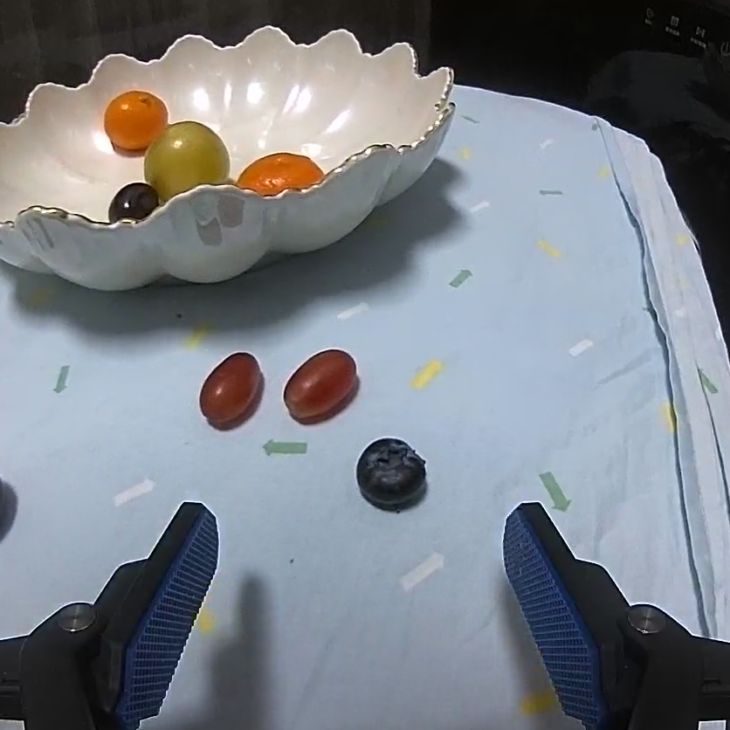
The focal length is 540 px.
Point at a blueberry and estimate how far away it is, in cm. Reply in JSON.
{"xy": [393, 473], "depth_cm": 15.9}
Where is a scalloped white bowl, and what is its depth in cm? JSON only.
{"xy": [214, 253], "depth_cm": 19.2}
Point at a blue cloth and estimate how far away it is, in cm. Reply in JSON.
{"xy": [528, 306], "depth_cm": 22.8}
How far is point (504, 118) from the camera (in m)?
0.38
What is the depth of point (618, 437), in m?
0.18
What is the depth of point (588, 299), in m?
0.23
